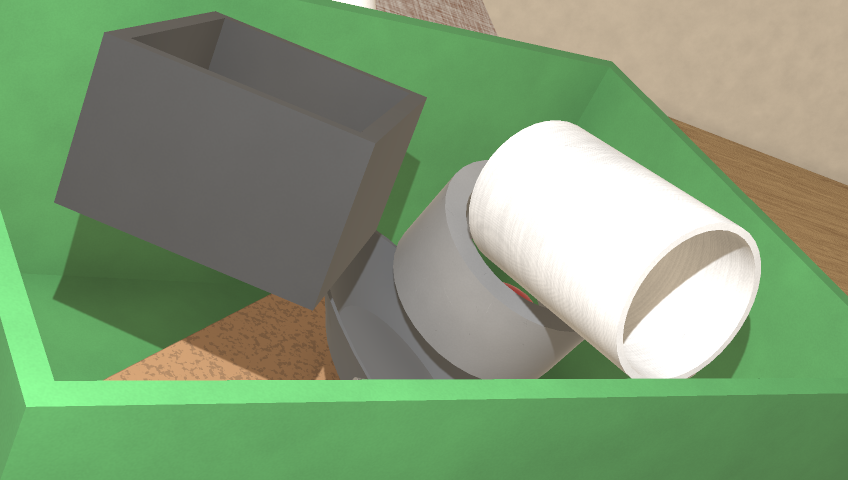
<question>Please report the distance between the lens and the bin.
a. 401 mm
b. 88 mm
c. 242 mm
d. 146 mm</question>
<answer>a</answer>
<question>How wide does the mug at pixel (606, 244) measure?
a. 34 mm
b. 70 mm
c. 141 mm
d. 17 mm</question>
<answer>b</answer>
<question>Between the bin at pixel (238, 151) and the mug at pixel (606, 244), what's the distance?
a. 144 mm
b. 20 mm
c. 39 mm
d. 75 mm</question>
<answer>a</answer>
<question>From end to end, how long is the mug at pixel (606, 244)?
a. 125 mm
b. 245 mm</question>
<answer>a</answer>
